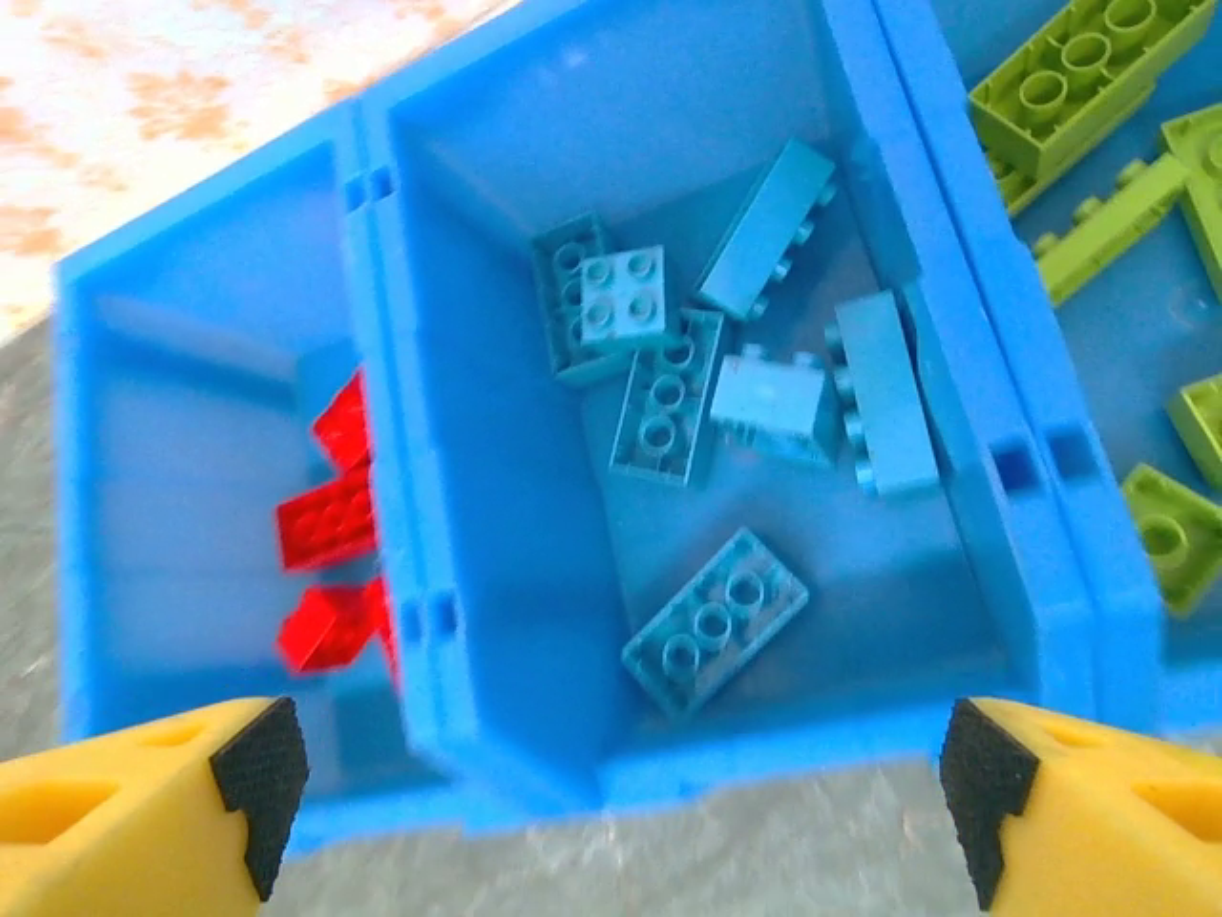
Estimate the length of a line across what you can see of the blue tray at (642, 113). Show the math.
Real size ≈ 16.3 cm
Opposite edges: (374, 433), (996, 348)
Apparent size = √((996 − 374)² + (433 − 348)²) = 628 px
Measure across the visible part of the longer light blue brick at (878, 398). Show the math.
Real size ≈ 6.5 cm
Opposite edges: (855, 300), (901, 492)
Apparent size = √((901 − 855)² + (492 − 300)²) = 197 px
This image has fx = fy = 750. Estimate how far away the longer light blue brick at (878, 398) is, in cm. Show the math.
Distance from the camera = focal length × real size / apparent size = 750 × 6.5 / 197 = 24.7 cm
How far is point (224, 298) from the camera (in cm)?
31.7
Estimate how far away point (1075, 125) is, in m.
0.228
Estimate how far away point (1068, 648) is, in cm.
15.3
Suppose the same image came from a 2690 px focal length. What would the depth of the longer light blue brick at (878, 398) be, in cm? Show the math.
Distance from the camera = focal length × real size / apparent size = 2690 × 6.5 / 197 = 88.8 cm
